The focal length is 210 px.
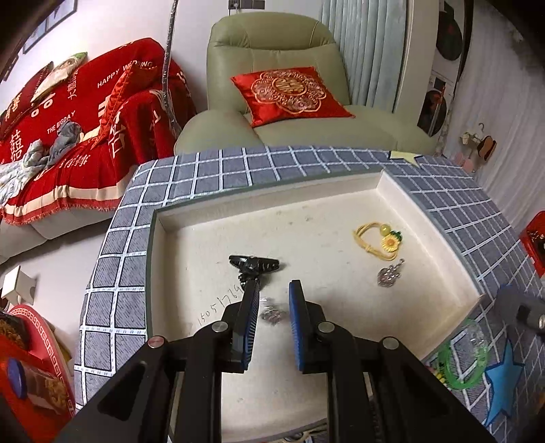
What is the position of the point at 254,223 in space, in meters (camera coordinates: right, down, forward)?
(-0.021, -0.010, 0.222)

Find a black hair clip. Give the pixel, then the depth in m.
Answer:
[254,264], 0.169 m

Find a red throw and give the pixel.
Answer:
(85, 136)

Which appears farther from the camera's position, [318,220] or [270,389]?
[318,220]

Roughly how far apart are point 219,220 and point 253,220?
0.124 feet

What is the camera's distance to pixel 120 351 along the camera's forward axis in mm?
126

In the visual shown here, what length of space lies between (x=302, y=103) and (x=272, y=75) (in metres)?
0.223

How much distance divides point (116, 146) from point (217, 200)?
635mm

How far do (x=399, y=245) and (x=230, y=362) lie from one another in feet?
0.699

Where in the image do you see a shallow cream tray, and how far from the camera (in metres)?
(341, 204), 0.245 metres

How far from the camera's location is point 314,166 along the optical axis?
310 mm

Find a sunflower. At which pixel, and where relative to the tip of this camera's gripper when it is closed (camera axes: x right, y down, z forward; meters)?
(390, 243), offset (0.122, -0.024, 0.067)

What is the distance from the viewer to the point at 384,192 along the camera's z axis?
0.261m

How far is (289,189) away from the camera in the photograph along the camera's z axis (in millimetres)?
229

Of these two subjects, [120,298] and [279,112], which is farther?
[279,112]

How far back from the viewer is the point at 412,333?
143 mm

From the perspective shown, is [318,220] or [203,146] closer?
[318,220]

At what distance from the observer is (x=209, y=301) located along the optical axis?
0.164 metres

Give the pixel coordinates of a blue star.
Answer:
(501, 378)

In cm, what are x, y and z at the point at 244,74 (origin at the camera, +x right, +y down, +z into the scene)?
(-14.2, -73.9, 76.8)

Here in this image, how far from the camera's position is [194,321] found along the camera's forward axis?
15.1 centimetres

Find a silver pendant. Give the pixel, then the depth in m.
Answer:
(388, 274), 0.177 m

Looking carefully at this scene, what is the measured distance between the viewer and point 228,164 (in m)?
0.310
